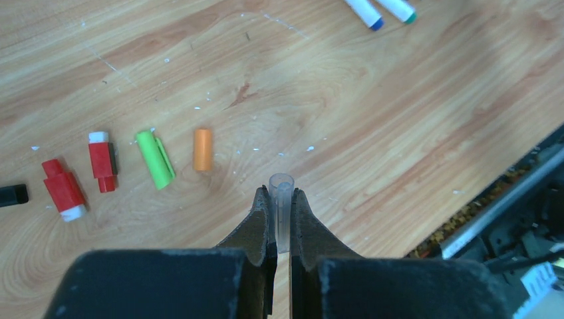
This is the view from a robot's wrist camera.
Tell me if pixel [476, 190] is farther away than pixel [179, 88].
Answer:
yes
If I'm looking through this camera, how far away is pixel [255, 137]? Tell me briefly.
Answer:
Approximately 9.1 in.
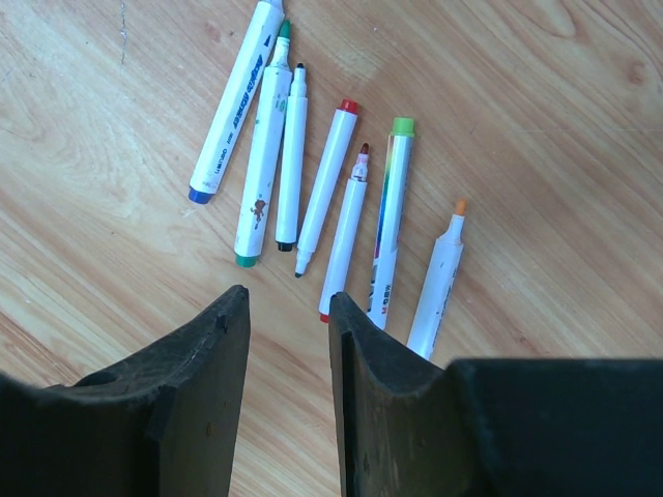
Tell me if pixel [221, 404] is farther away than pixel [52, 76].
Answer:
no
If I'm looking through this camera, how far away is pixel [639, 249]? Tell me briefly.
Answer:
Approximately 8.3 in.
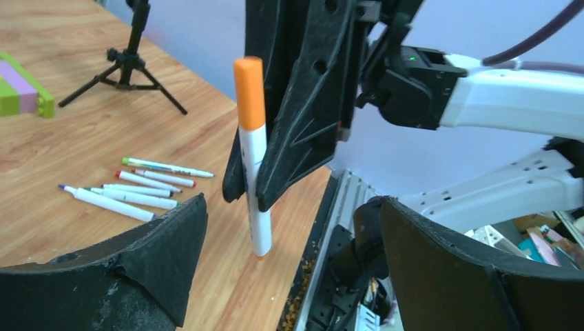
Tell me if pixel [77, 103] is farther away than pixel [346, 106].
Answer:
yes
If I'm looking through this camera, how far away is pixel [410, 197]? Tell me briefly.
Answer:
Approximately 15.9 in.
